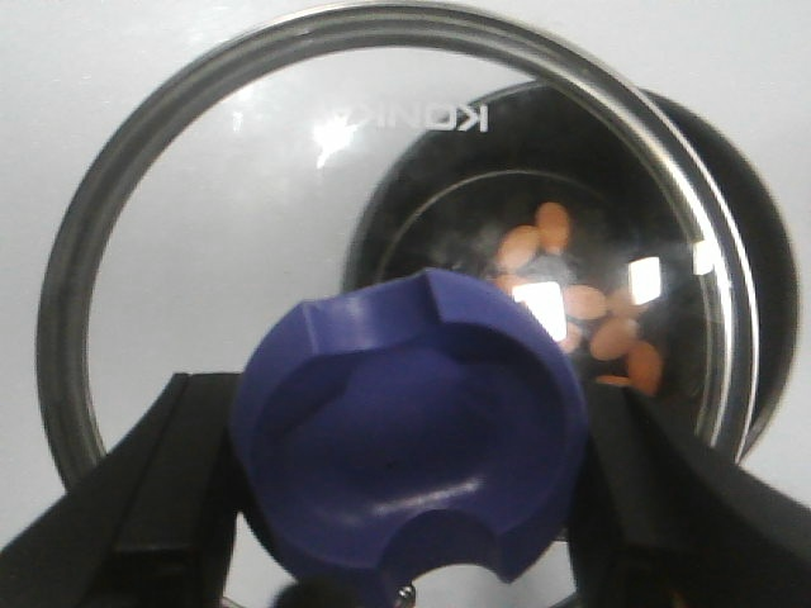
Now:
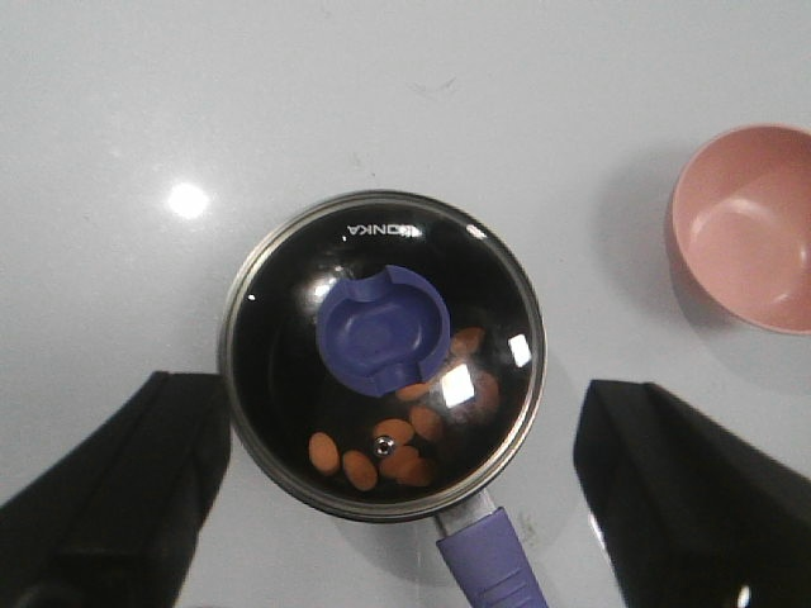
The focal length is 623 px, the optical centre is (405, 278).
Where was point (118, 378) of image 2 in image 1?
[189, 254]
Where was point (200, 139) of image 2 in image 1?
out of view
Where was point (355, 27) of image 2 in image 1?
out of view
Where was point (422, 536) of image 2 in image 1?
hidden
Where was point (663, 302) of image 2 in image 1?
out of view
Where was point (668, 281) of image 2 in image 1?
out of view
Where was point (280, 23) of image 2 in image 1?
out of view
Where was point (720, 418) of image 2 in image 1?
out of view
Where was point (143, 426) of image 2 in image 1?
on the gripper
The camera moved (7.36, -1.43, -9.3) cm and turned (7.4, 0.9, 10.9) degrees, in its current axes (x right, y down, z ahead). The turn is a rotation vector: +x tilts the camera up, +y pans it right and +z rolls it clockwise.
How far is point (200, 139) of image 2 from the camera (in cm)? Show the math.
In image 1: out of view, so can't triangulate
Estimated depth ~ 44.3 cm
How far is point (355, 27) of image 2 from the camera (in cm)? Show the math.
In image 1: out of view, so can't triangulate
Estimated depth ~ 47.0 cm
